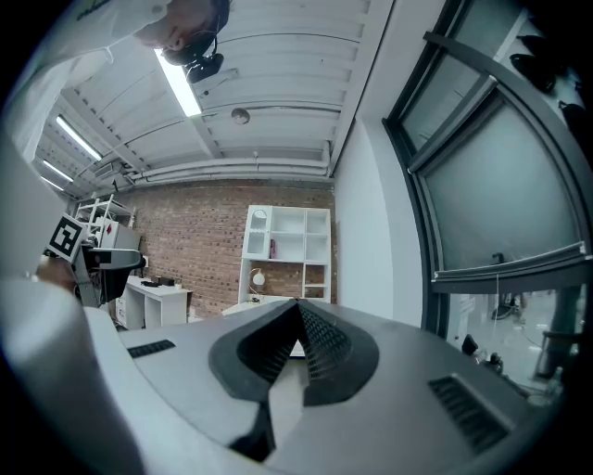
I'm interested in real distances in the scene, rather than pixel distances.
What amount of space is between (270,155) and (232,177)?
2.397ft

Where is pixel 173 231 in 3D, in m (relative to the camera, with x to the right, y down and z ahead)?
(-2.099, -0.028, 1.851)

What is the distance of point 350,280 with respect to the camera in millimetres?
1335

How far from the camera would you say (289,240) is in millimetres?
1828

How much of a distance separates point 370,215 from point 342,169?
103.7cm

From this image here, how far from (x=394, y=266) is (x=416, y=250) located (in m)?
0.218

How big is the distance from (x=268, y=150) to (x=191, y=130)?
45.30 inches

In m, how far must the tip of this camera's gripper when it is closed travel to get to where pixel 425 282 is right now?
1.003

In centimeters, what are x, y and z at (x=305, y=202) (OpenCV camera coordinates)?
(7.8, -45.7, 206.2)

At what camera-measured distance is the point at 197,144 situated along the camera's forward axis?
68.20 inches

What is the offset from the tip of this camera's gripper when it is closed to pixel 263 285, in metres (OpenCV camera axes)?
(-0.474, 0.633, 1.634)

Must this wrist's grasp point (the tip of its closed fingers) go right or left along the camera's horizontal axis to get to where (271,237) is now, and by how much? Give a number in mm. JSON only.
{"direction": "left", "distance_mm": 338}

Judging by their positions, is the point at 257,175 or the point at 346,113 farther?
the point at 257,175

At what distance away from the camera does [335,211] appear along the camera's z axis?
6.715 ft

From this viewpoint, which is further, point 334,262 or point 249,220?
point 334,262

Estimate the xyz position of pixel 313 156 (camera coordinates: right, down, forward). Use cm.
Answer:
(20.8, -118.5, 199.1)

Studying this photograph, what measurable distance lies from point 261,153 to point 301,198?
3.181 feet

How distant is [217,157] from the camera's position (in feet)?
6.304

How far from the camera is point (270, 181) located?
213.7cm

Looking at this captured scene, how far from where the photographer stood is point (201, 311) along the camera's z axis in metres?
1.586

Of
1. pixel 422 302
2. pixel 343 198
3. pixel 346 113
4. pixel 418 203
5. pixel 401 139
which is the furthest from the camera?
pixel 343 198

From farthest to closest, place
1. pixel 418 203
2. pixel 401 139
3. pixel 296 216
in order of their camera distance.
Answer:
pixel 296 216
pixel 401 139
pixel 418 203

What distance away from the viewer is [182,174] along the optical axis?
1.833 meters

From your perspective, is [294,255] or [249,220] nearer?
[249,220]

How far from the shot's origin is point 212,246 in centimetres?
183.2

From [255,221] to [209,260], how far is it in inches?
36.79

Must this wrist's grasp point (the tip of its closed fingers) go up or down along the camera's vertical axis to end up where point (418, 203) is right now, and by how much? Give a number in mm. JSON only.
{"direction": "up", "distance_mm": 257}
